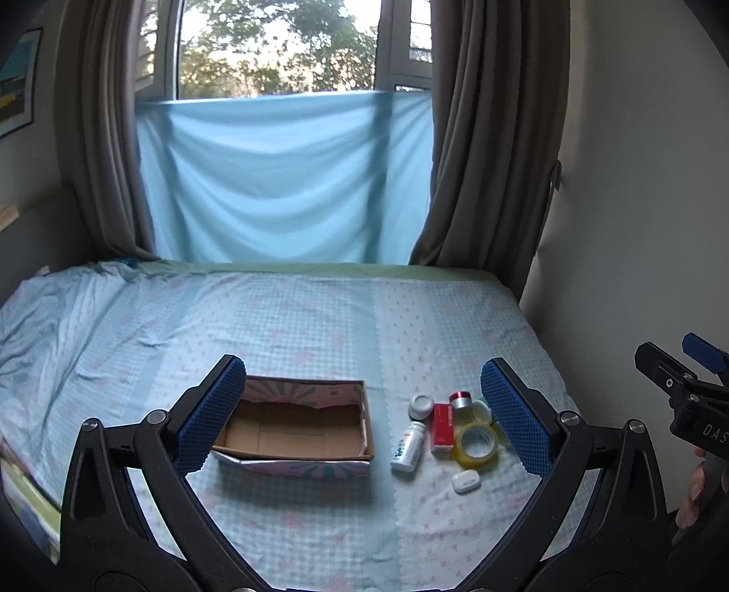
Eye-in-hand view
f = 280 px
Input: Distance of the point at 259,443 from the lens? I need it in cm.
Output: Depth: 48.2 cm.
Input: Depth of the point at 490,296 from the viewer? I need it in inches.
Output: Roughly 35.9 in from the viewpoint.
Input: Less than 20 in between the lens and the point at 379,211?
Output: no
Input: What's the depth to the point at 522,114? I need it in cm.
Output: Looks like 72.2 cm.
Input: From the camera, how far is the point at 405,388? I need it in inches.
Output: Depth: 24.7 in.
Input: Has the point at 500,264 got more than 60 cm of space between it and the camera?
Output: yes
